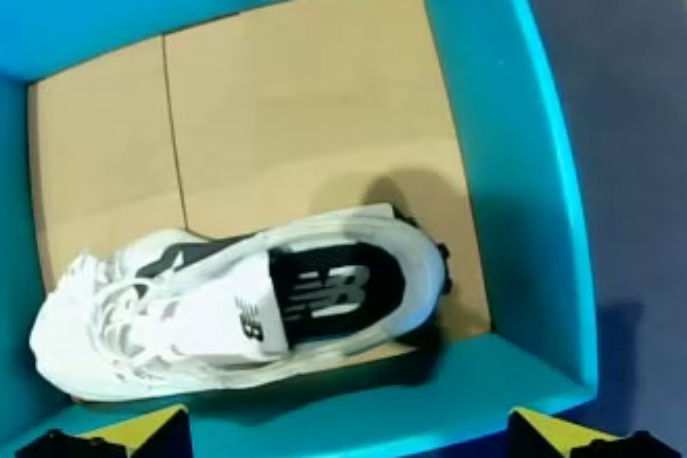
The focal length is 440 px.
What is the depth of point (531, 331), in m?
0.247
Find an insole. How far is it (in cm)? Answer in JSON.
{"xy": [333, 289], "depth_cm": 27.1}
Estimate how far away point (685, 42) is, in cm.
32.4
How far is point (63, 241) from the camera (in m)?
0.307
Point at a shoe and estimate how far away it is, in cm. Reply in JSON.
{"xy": [184, 314], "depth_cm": 22.7}
